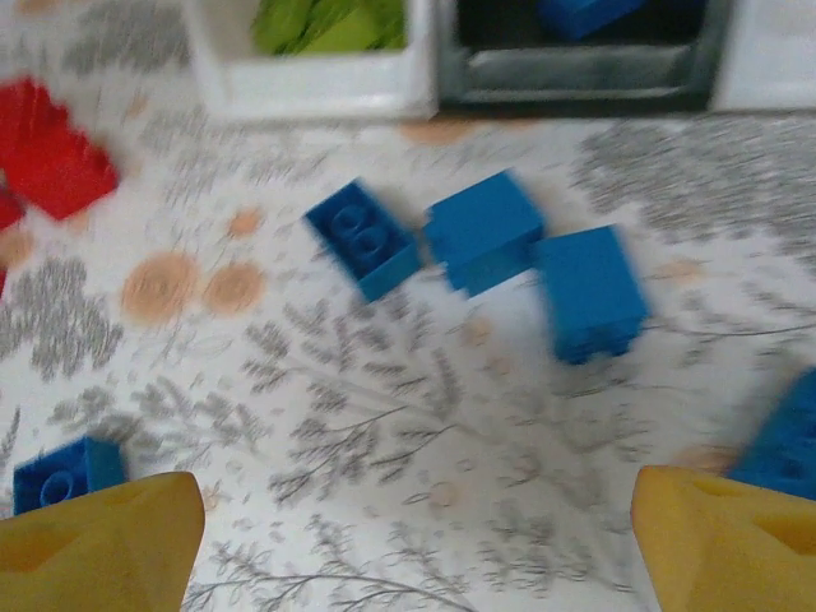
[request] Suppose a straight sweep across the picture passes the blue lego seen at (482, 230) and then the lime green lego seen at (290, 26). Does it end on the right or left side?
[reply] left
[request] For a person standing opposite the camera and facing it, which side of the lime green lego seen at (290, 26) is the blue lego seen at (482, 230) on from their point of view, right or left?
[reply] left
